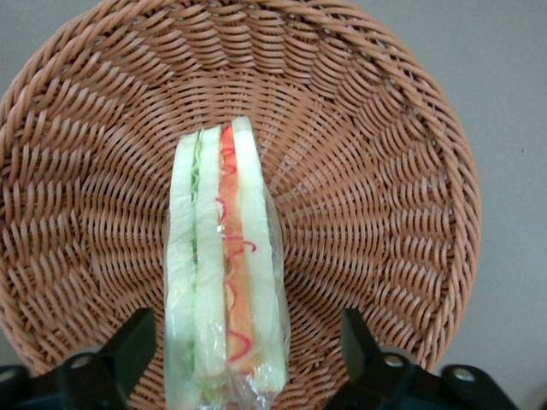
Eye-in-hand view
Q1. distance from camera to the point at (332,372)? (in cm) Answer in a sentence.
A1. In camera coordinates, the point at (332,372) has a depth of 23.1 cm.

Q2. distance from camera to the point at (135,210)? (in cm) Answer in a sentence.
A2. The camera is separated from the point at (135,210) by 23.1 cm.

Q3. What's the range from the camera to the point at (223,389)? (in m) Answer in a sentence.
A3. In camera coordinates, the point at (223,389) has a depth of 0.124 m.

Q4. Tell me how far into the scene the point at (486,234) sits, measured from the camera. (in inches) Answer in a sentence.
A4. The distance from the camera to the point at (486,234) is 9.9 in.

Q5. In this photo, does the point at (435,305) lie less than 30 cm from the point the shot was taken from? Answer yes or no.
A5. yes

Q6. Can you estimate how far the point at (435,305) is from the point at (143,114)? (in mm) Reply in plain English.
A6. Straight-line distance, the point at (143,114) to the point at (435,305): 222 mm.

